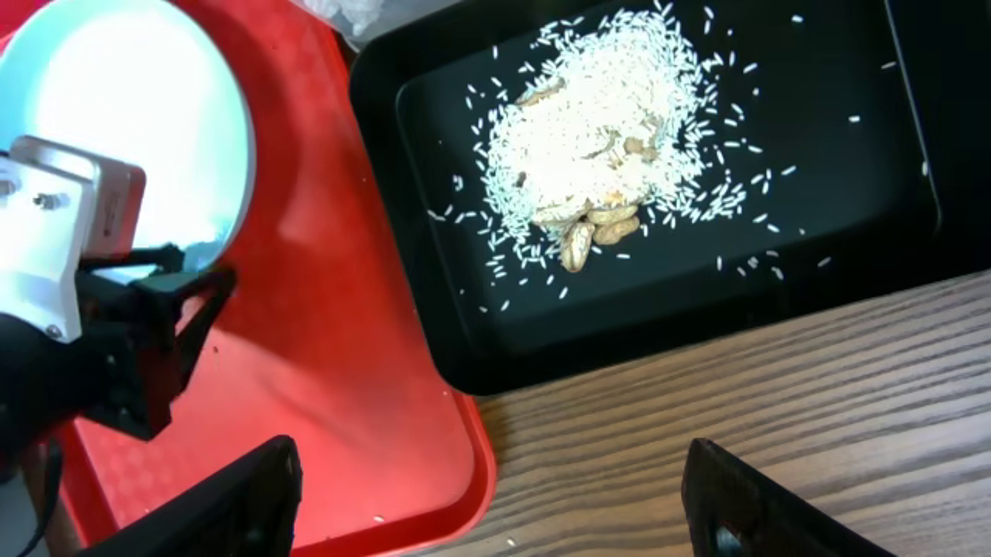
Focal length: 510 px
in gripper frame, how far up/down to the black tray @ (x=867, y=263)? Move 0.024m down.
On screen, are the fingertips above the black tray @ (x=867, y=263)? Nope.
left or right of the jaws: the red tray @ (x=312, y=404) Left.
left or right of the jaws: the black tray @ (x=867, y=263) Right.
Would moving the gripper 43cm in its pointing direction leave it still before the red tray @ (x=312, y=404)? nope
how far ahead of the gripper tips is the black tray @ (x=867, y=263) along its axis Looks like 0.154m.
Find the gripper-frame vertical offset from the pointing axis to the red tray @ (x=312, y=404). You'd move 0.132m down.
